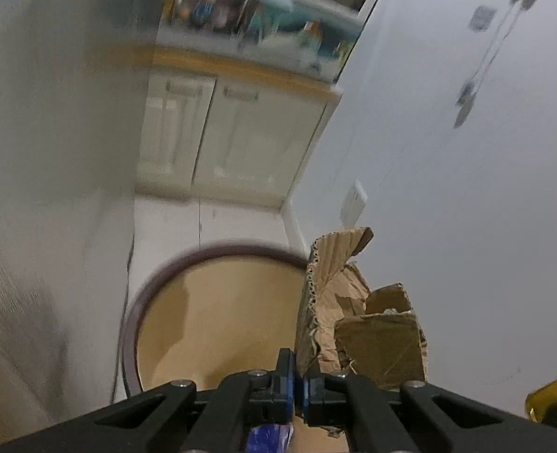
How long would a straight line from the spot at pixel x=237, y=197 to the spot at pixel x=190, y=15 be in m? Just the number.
0.674
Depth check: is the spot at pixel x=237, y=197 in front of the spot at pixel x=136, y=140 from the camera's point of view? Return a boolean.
false
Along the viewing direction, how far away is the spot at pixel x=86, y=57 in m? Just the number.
0.317
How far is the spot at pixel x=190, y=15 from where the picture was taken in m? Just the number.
0.983
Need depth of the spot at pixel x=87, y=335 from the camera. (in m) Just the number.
0.463
